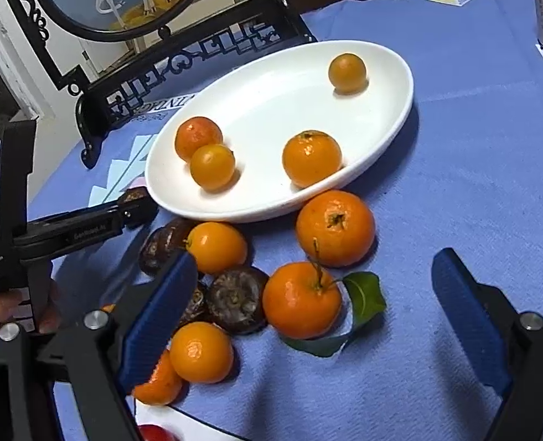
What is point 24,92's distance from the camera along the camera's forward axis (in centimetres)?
107.1

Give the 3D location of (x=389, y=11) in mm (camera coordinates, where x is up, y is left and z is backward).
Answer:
(307, -171, -412)

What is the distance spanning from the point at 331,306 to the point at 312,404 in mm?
54

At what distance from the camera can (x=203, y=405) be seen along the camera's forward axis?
0.18 m

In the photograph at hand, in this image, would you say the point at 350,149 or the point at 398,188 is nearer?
the point at 398,188

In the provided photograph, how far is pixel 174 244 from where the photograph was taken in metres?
0.22

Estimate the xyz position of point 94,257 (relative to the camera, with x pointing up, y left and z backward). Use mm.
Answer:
(-44, 180, -312)

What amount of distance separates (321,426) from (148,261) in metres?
0.17

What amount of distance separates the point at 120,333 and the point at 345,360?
123mm

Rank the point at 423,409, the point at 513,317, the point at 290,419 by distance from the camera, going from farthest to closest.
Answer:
the point at 290,419
the point at 423,409
the point at 513,317

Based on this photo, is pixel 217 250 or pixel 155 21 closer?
pixel 217 250

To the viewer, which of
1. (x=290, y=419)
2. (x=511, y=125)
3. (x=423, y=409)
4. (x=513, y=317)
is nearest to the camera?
(x=513, y=317)

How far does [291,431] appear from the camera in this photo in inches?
5.93

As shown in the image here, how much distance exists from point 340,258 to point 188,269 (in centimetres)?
9.6

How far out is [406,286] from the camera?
0.17 metres

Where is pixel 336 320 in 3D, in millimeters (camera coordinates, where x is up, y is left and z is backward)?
(-56, -34, -180)

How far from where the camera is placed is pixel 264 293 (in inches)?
6.98

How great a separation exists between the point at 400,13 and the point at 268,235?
0.39 m

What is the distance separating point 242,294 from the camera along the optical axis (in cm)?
19.2

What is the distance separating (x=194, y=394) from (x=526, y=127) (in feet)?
0.96

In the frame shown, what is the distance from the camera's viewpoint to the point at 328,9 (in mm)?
506

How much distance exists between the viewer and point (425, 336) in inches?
6.04
